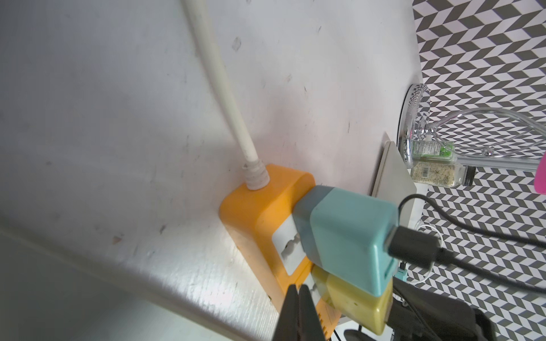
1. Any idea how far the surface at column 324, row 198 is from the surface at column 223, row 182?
57 millimetres
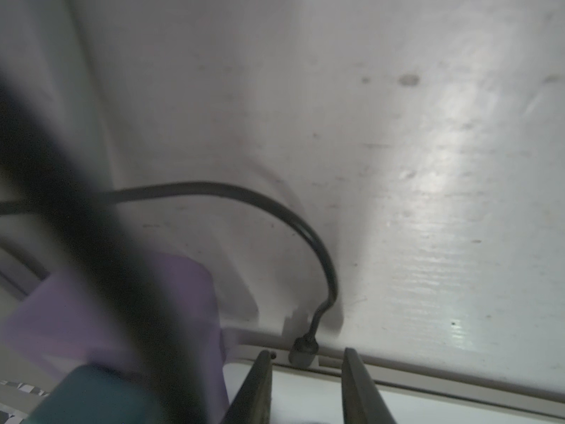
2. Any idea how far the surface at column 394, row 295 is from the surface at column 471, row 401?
71 millimetres
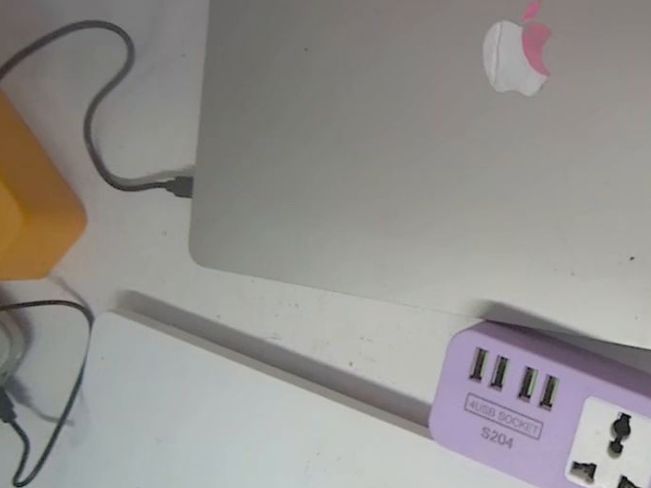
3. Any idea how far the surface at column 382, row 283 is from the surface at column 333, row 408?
57 millimetres
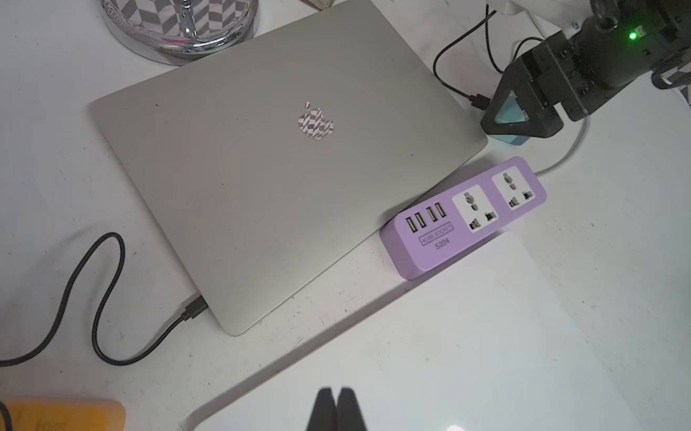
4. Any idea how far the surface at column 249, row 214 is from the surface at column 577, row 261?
309 millimetres
